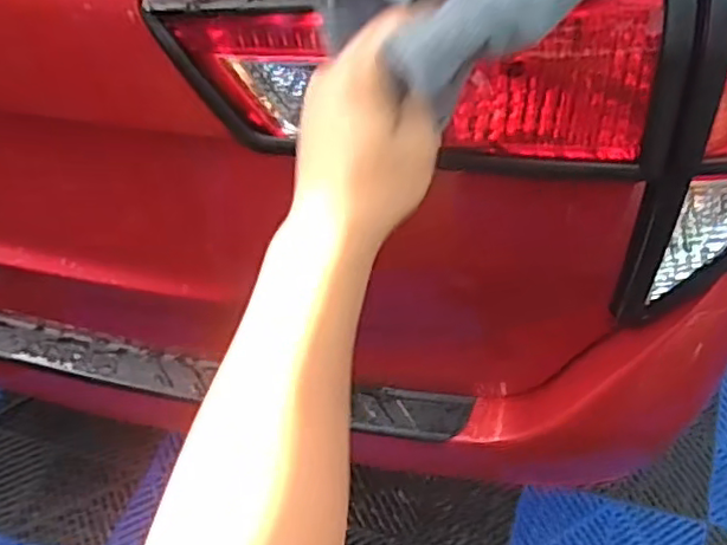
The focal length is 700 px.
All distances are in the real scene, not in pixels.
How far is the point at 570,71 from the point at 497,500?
115.2cm

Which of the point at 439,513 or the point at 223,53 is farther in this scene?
the point at 439,513

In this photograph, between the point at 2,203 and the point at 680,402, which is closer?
the point at 2,203

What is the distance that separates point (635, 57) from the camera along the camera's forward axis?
465 millimetres

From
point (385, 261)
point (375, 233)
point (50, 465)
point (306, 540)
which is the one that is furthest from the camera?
point (50, 465)

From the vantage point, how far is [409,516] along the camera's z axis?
1455 mm

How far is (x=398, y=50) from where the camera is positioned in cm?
36.3

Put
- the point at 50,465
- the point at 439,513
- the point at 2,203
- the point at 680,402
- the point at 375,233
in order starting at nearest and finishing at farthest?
1. the point at 375,233
2. the point at 2,203
3. the point at 680,402
4. the point at 439,513
5. the point at 50,465

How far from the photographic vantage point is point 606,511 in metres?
1.40

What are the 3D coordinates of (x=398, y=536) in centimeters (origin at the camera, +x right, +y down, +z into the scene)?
(7.6, 55.1, 143.5)

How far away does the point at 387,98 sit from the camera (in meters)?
0.37

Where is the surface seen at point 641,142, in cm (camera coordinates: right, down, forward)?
(20.4, -9.6, 49.1)

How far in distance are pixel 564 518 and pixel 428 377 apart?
52.1 cm

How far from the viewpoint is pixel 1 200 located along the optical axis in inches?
32.37

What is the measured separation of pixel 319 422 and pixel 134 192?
0.45m

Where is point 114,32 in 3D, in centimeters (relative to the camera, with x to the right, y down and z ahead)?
(-16.9, -16.8, 55.4)

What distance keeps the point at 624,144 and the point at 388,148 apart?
0.22 m

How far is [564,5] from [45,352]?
89.3 centimetres

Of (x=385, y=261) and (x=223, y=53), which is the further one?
(x=385, y=261)

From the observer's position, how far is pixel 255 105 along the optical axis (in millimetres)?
548

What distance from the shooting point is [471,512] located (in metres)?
1.45

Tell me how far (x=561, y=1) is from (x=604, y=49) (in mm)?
122

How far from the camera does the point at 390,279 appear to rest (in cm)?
115.1
